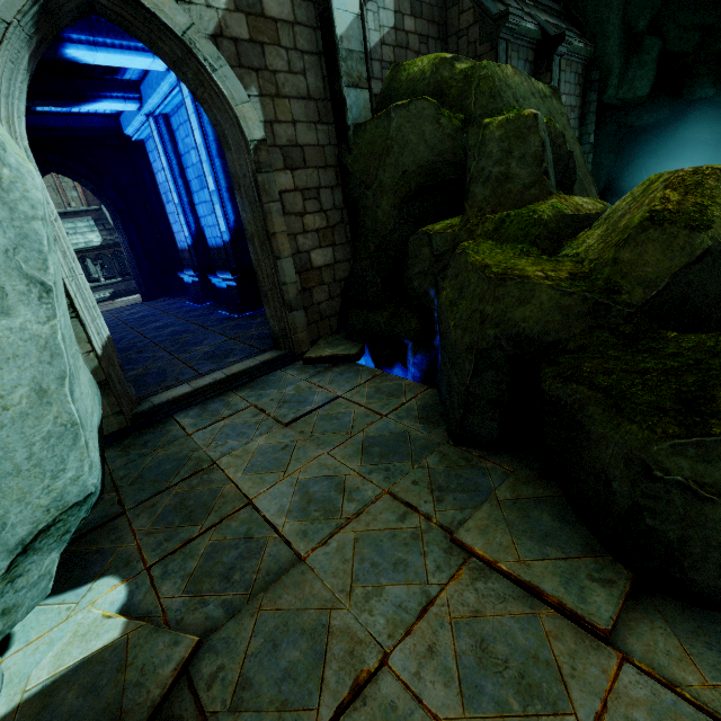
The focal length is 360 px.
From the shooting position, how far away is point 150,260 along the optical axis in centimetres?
1454

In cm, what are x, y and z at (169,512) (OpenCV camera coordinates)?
(-186, 148, 351)

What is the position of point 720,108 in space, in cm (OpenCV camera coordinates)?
(1539, -1077, 1541)

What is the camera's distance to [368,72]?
621 cm

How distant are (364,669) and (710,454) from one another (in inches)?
89.0

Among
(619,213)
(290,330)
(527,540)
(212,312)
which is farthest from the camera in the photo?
(212,312)

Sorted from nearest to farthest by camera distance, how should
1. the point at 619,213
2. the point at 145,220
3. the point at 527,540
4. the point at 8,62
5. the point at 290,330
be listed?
1. the point at 527,540
2. the point at 619,213
3. the point at 8,62
4. the point at 290,330
5. the point at 145,220

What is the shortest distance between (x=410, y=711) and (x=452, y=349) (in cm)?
293

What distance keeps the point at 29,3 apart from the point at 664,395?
21.9ft

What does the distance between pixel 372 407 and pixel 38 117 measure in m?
14.4

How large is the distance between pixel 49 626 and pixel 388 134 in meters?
7.01

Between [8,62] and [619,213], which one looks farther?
[8,62]

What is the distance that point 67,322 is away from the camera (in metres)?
2.54

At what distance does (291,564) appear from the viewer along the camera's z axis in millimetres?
2803

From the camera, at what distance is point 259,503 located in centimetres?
342

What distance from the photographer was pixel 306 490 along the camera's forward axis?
3.49m

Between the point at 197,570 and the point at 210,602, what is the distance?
1.12 ft

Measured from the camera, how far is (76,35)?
22.3 ft

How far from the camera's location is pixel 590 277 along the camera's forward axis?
10.2 feet

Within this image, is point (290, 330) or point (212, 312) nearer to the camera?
point (290, 330)

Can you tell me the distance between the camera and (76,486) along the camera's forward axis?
2.47m

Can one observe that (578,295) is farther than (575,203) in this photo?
No

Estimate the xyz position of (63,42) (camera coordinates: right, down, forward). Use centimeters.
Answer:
(-557, -597, 676)
